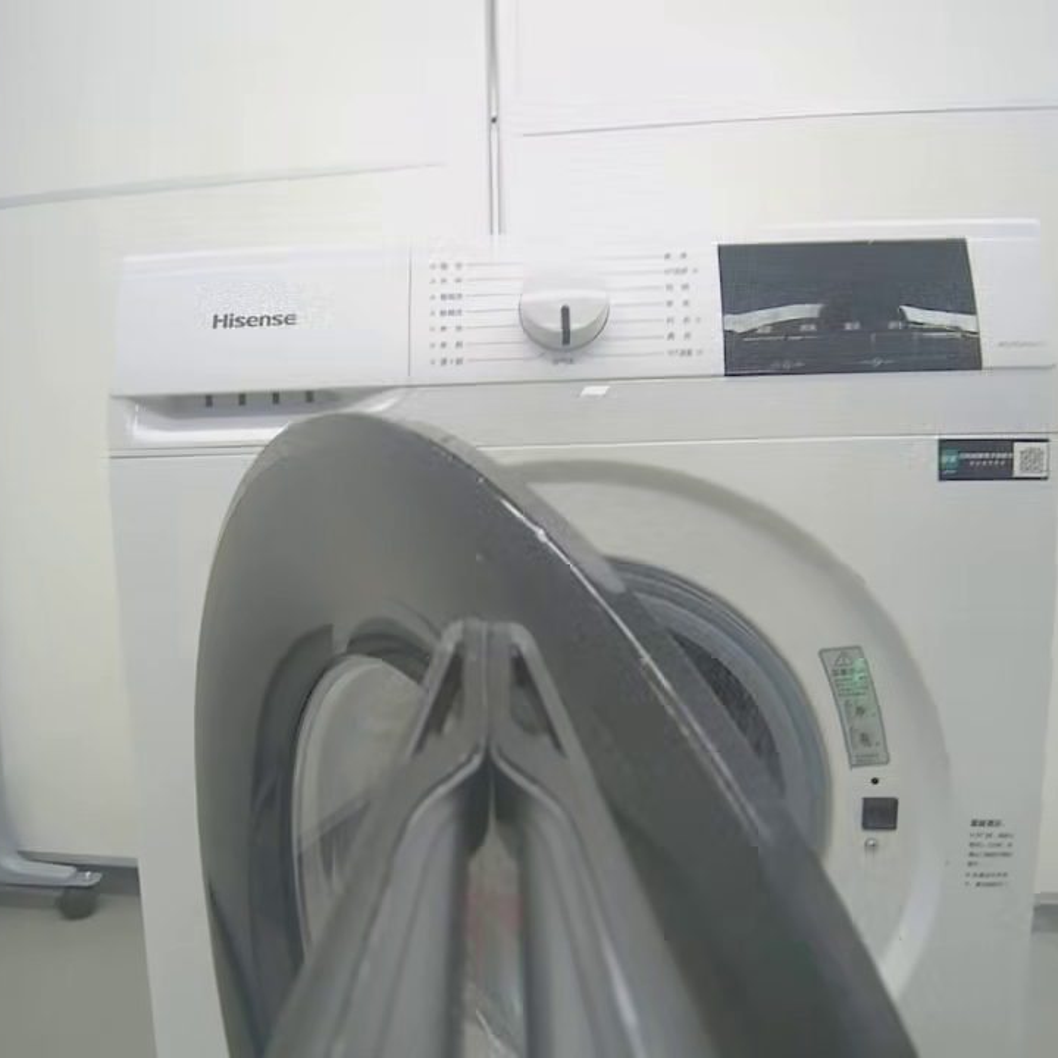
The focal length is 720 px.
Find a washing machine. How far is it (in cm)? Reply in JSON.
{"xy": [753, 409], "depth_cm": 39.6}
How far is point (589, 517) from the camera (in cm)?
42.5
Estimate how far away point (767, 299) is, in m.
0.390
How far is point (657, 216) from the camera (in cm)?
90.2
